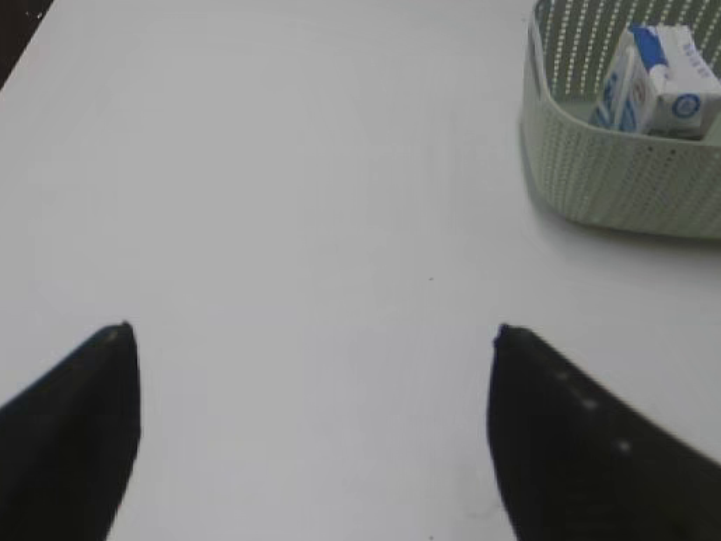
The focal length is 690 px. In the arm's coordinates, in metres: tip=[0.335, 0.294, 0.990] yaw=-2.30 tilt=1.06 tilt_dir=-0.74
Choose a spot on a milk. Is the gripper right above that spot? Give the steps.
Milk: pixel (665, 83)
Going straight down, the gripper lands: below the picture
Offset right in the picture: about 0.194 m
Offset up in the picture: about 0.233 m
Picture right, in the arm's axes = (cos(yaw), sin(yaw)) = (cos(-2.30), sin(-2.30)) = (-0.666, -0.746)
Picture up, in the arm's axes = (-sin(yaw), cos(yaw)) = (0.746, -0.666)
Move = offset right * picture right + offset up * picture up = 0.194 * (-0.666, -0.746) + 0.233 * (0.746, -0.666) = (0.045, -0.300) m
New position = tip + move = (0.335, 0.294) + (0.045, -0.300) = (0.380, -0.006) m
Length of the move = sqrt(0.045^2 + (-0.300)^2) = 0.303 m
Lined up (within 0.02 m)? 0.303 >= 0.02, so no
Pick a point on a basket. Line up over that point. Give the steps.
Basket: pixel (632, 178)
Going straight down, the gripper lands: below the picture
Offset right in the picture: about 0.176 m
Offset up in the picture: about 0.191 m
Picture right, in the arm's axes = (cos(yaw), sin(yaw)) = (cos(-2.30), sin(-2.30)) = (-0.666, -0.746)
Picture up, in the arm's axes = (-sin(yaw), cos(yaw)) = (0.746, -0.666)
Move = offset right * picture right + offset up * picture up = 0.176 * (-0.666, -0.746) + 0.191 * (0.746, -0.666) = (0.025, -0.259) m
New position = tip + move = (0.335, 0.294) + (0.025, -0.259) = (0.360, 0.035) m
Length of the move = sqrt(0.025^2 + (-0.259)^2) = 0.260 m
Lined up to begin with (within 0.02 m)? 0.260 >= 0.02, so no
